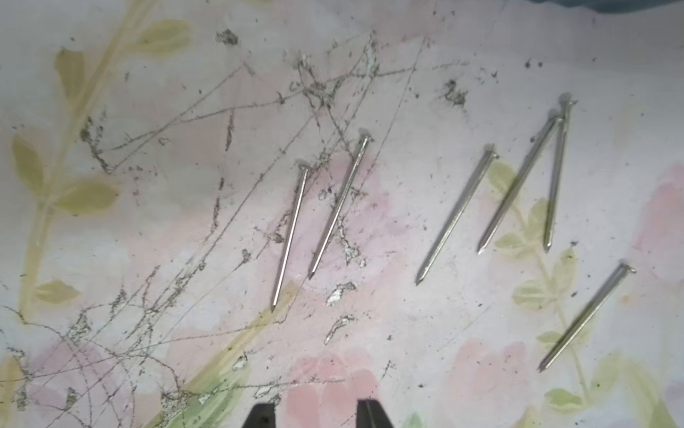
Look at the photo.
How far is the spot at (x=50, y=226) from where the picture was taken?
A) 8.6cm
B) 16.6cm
B
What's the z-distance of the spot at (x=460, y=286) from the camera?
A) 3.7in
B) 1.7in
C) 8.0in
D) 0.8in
C
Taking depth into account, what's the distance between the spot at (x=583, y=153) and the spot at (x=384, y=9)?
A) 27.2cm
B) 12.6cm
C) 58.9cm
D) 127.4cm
B
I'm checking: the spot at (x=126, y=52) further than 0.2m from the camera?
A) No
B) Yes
A
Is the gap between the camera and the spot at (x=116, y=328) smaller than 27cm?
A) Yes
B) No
A
